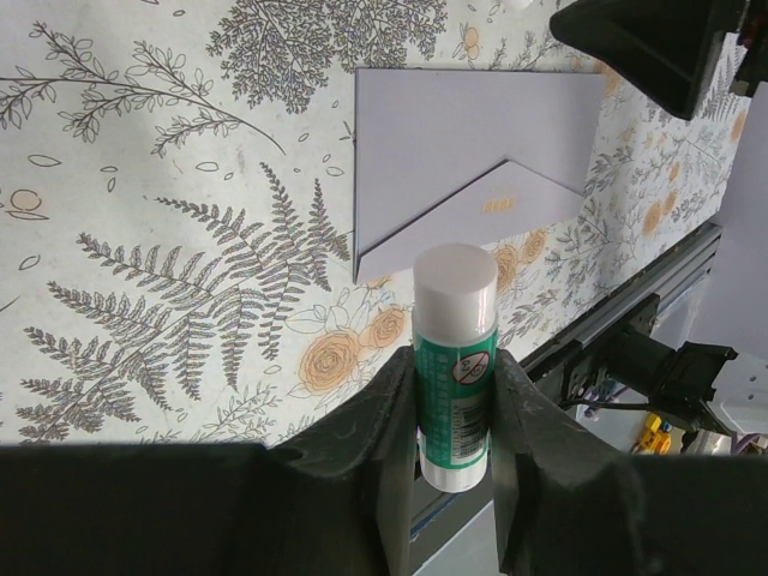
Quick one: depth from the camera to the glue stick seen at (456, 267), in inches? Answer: Approx. 4.3 in.
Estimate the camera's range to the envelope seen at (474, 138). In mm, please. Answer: Approx. 305 mm.
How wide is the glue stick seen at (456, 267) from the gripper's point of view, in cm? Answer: Approx. 1.8 cm.
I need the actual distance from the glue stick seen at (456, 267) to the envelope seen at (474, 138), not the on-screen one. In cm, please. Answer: Approx. 21.4 cm.
